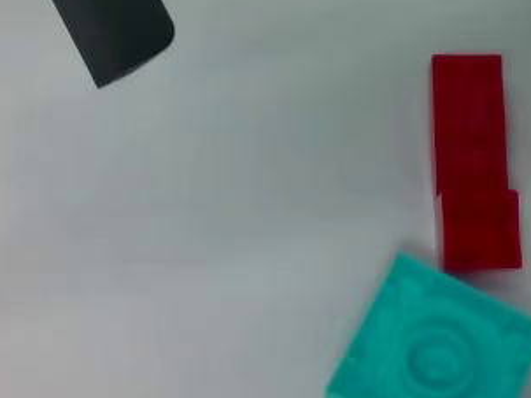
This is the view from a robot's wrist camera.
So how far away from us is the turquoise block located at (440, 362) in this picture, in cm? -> 19.8 cm
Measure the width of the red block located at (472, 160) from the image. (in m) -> 0.015 m
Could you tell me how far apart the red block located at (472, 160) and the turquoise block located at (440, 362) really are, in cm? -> 4.3 cm
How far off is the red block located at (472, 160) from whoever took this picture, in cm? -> 22.1 cm
